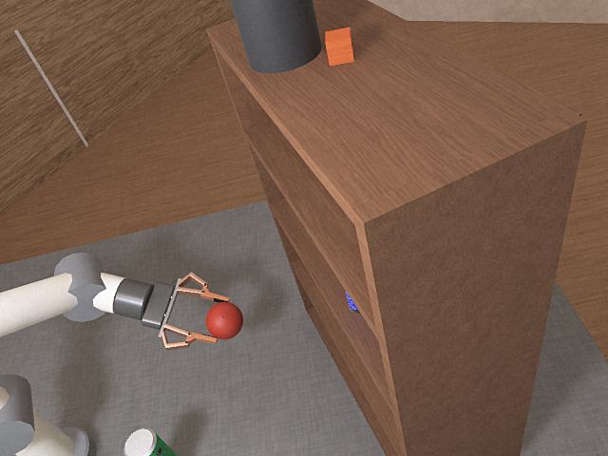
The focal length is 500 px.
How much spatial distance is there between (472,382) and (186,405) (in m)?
0.608

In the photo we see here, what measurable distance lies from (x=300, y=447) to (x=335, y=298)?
341 mm

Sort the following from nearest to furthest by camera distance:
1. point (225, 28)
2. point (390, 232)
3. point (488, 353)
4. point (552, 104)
point (390, 232), point (552, 104), point (488, 353), point (225, 28)

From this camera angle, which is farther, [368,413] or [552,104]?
[368,413]

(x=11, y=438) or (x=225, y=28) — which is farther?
(x=11, y=438)

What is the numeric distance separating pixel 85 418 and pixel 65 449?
0.112 metres

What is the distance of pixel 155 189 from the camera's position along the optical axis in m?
2.715

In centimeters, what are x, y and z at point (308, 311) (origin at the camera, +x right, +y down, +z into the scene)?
(0.9, 17.2, 103.3)

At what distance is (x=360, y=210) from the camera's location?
33.8 centimetres

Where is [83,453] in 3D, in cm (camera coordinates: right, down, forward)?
(-39.5, 40.4, 89.3)

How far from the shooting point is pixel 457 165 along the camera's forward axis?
1.147ft

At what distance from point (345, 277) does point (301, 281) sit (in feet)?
1.340

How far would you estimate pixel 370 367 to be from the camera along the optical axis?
58.3cm

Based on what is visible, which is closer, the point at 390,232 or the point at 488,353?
the point at 390,232

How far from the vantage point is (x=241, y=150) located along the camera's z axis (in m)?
2.806

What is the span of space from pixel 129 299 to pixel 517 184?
70.3 cm

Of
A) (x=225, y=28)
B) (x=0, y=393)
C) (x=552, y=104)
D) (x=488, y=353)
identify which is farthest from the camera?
(x=0, y=393)

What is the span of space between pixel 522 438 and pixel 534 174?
510 mm

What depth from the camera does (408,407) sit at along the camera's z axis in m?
0.515

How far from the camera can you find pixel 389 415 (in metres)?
0.689

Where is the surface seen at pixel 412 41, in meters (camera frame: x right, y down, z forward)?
(0.109, -0.187, 0.499)

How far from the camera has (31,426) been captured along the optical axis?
30.34 inches

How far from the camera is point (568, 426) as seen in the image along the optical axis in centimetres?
78.5
